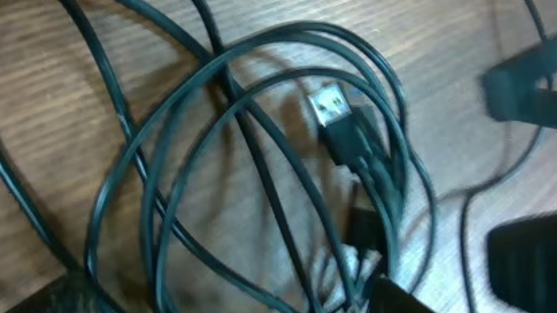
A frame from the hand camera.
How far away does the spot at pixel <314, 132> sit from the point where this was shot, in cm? 17.5cm.
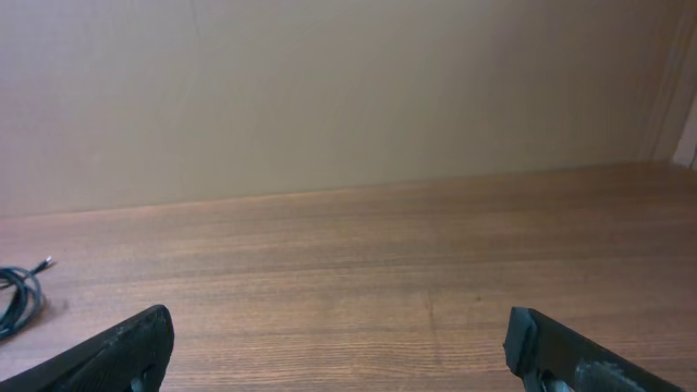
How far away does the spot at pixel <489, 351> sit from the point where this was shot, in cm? 29.7cm.
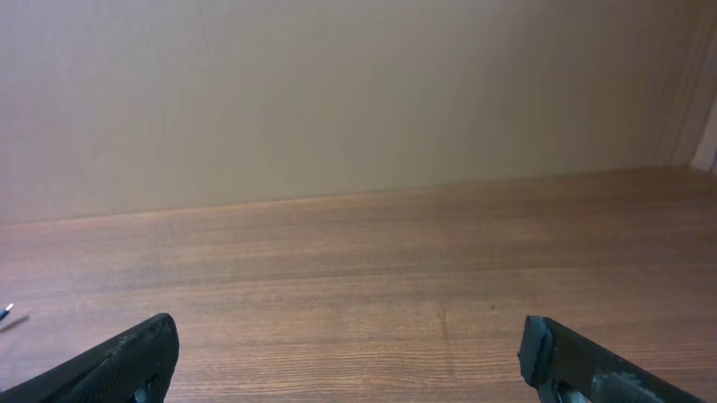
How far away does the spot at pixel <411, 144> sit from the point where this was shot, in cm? 59.9cm.
